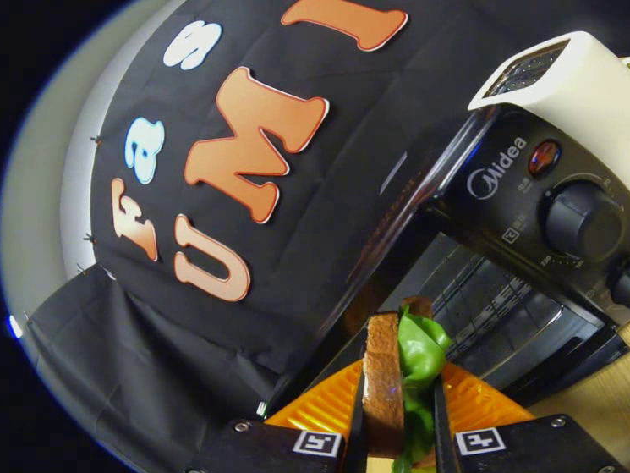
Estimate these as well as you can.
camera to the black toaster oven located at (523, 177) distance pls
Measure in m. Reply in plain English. The range from the camera to the black toaster oven located at (523, 177) is 0.080 m.
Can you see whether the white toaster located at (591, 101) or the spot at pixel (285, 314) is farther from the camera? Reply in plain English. Depth comparison of the white toaster located at (591, 101) and the spot at pixel (285, 314): the farther is the spot at pixel (285, 314).
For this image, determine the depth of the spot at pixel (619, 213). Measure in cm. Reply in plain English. The depth of the spot at pixel (619, 213) is 6.2 cm.
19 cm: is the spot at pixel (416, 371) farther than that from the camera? Nope
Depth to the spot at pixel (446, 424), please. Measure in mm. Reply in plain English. Seen from the camera, the spot at pixel (446, 424) lies at a depth of 63 mm.
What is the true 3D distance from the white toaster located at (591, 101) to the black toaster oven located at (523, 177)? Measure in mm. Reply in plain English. Between the white toaster located at (591, 101) and the black toaster oven located at (523, 177), the distance is 121 mm.
